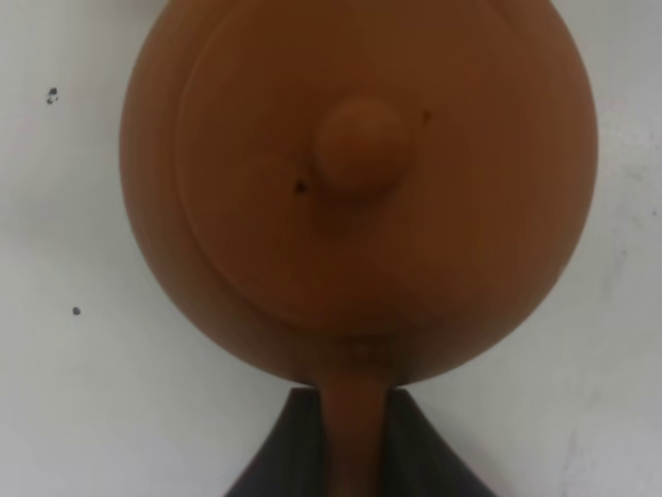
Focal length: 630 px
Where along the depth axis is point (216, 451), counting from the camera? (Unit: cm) 23.0 centimetres.
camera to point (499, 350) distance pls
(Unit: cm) 20.2 centimetres.
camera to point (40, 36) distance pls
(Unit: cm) 18.7 centimetres.
